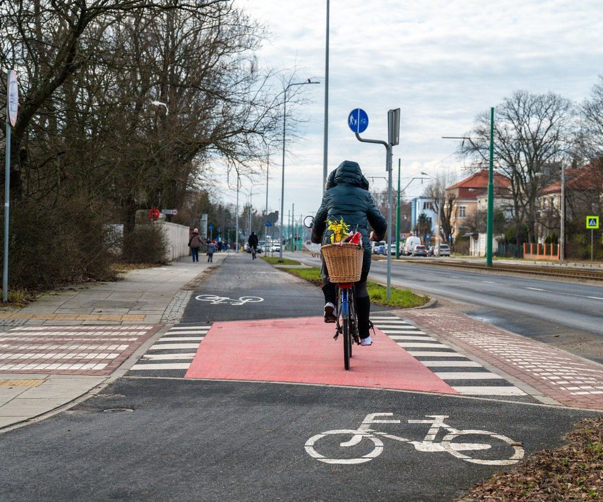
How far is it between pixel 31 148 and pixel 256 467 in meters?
13.7

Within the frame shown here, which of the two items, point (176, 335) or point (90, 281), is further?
point (90, 281)

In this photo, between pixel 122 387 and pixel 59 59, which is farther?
pixel 59 59

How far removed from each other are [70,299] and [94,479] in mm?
11354

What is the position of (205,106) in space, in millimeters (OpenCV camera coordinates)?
(-3131, -4742, 25781)

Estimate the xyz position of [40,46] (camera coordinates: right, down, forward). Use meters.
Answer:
(-5.21, -4.07, 15.69)

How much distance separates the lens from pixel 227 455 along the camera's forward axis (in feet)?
15.3

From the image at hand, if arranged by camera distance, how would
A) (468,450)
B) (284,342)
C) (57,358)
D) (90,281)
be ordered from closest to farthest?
(468,450)
(57,358)
(284,342)
(90,281)

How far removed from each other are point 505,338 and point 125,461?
7857mm

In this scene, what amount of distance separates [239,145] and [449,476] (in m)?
22.3

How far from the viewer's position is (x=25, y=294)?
48.3 feet

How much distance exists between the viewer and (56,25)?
57.6 ft

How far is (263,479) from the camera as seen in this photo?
418 cm

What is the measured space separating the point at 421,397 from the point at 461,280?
23.2 m

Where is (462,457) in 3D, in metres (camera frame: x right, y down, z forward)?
(0.95, 1.21, 4.62)

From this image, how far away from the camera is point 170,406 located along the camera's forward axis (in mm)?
6152

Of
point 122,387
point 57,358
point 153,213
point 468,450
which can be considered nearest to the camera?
point 468,450

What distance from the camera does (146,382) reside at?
7.27 metres

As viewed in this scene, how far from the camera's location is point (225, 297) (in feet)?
55.7

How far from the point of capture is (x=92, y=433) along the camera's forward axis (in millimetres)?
5211

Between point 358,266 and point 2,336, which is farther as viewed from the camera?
point 2,336

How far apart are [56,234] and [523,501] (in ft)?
43.3

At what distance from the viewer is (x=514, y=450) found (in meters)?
4.75
